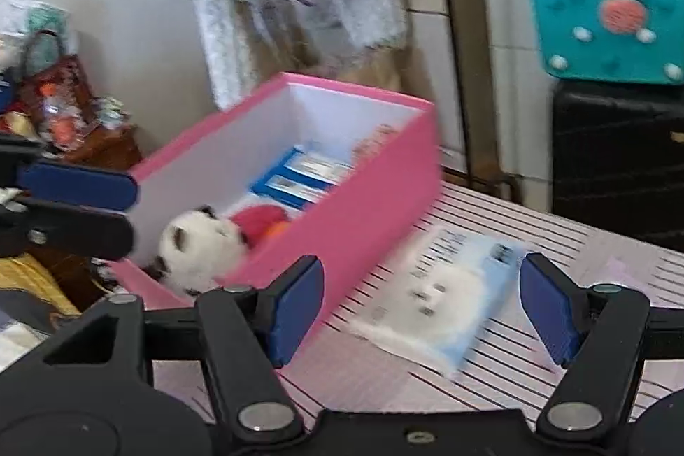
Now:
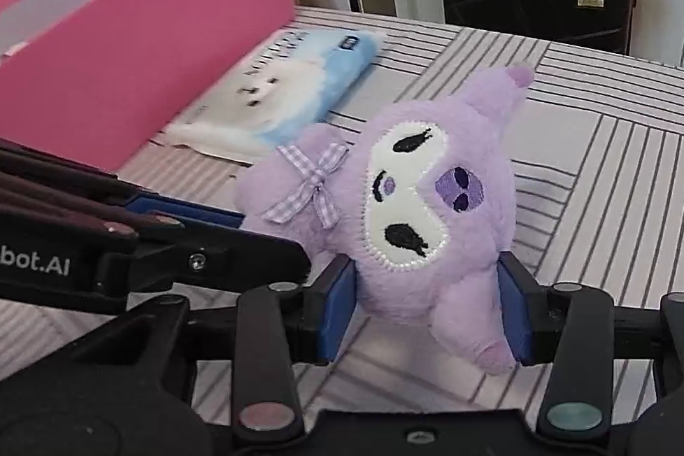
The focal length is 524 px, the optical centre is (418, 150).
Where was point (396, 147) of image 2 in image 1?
hidden
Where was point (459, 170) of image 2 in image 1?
out of view
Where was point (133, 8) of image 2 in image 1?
[321, 223]
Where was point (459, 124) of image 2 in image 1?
hidden
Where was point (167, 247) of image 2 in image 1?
on the gripper
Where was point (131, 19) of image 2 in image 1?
[318, 233]
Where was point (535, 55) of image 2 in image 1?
[650, 265]
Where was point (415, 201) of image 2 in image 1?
out of view
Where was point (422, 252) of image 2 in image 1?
out of view
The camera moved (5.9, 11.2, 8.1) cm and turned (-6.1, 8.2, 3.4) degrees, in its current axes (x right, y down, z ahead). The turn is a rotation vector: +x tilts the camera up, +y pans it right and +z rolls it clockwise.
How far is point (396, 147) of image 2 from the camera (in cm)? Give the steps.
Match in image 1: hidden, so can't triangulate
Estimated depth ≈ 15.7 cm
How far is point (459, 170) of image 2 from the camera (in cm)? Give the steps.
Match in image 1: out of view, so can't triangulate
Estimated depth ≈ 15.2 cm
